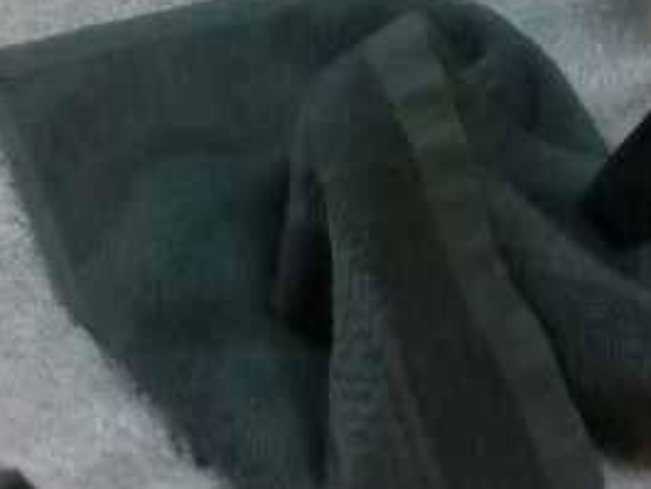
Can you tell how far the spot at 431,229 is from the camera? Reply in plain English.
Estimated at 40.7 centimetres.

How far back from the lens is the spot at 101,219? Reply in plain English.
46.4 centimetres.

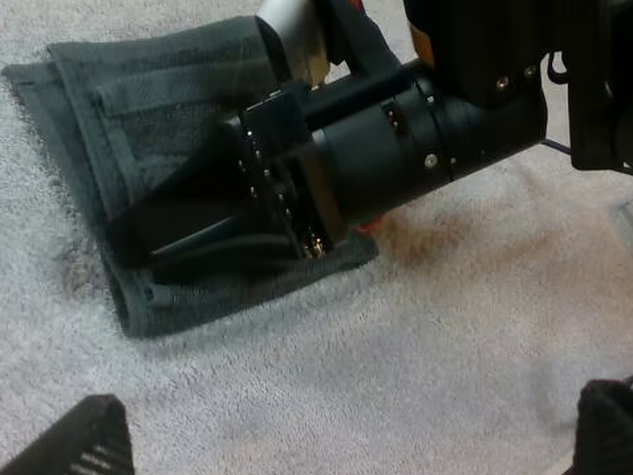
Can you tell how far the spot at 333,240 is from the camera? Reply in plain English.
Estimated at 31.9 centimetres.

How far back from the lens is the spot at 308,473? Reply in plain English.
38.9 centimetres.

